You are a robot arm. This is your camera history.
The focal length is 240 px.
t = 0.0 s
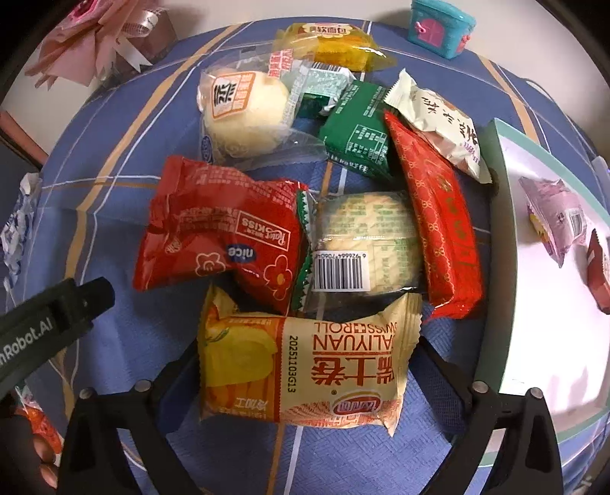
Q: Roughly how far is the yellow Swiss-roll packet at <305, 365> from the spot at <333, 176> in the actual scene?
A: 8.9 centimeters.
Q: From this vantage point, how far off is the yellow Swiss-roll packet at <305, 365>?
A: 7.4 centimeters.
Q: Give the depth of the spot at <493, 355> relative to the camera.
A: 8.2 centimeters.
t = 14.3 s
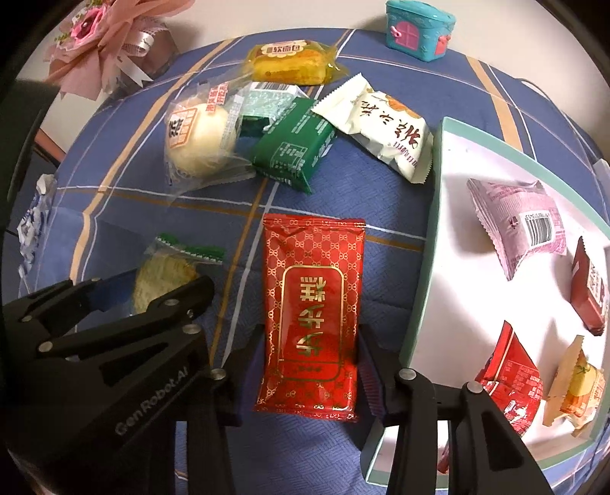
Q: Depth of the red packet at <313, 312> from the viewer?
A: 11.2 centimeters.
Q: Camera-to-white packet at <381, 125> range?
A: 12.8 centimeters.
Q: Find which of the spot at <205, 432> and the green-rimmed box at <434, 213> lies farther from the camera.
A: The green-rimmed box at <434, 213>.
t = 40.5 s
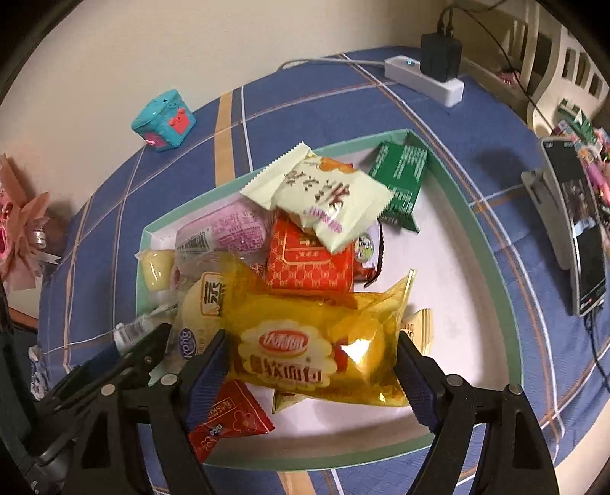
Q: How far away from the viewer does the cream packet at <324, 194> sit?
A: 12.6 centimeters.
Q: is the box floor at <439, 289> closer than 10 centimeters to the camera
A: No.
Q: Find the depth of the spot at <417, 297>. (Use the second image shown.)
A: 11.3 centimeters.
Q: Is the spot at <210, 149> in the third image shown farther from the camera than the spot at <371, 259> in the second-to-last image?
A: Yes.
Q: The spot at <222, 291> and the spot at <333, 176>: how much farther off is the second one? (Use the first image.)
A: 2.5 centimeters.
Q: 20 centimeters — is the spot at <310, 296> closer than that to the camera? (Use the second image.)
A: Yes.
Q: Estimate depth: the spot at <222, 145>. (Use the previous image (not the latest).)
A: 13.1 centimeters.
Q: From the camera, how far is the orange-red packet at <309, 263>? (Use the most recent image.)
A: 11.9 centimeters.
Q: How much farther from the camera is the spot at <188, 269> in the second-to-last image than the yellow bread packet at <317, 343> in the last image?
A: 4.5 centimeters.
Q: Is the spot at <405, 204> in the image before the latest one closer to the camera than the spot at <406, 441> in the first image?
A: No.
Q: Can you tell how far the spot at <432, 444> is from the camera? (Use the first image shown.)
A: 7.4 centimeters.
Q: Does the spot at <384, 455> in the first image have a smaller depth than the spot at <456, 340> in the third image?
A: Yes.
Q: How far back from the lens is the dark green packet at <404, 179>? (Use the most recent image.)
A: 15.3 centimeters.
